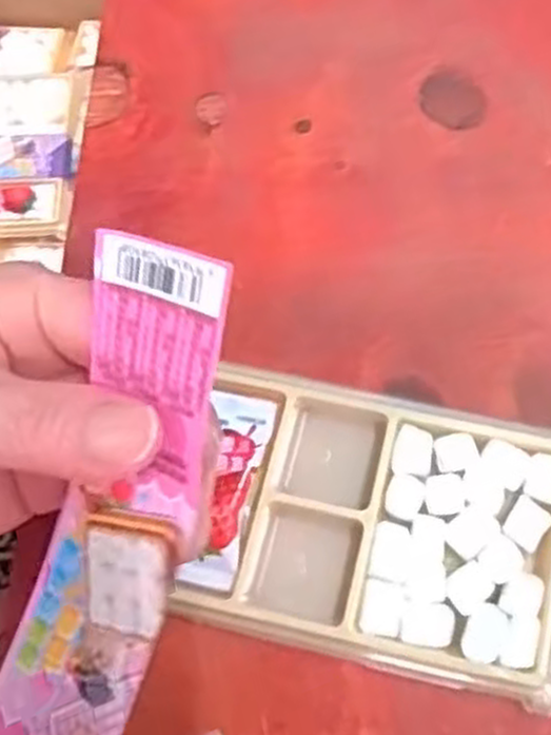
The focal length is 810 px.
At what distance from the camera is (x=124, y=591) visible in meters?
0.201

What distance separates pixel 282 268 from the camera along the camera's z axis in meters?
0.290

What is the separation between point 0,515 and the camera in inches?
9.37

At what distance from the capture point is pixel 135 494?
7.92 inches

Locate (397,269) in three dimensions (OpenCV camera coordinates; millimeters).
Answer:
(44, -36, 285)

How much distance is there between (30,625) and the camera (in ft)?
0.700

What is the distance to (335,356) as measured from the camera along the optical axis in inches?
11.00

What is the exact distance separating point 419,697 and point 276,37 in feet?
0.800

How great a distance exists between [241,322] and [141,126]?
0.305 feet

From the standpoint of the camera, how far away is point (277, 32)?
319 millimetres

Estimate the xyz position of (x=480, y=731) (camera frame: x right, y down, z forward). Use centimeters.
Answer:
(6.1, 10.3, 24.2)

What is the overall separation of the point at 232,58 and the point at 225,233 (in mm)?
78

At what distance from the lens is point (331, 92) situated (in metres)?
0.307

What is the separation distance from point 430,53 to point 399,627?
210mm

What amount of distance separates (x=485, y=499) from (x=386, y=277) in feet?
0.278

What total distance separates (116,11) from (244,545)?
225 mm

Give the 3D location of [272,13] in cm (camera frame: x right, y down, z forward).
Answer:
(-0.1, -14.7, 32.2)

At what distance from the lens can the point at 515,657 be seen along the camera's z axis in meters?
0.234
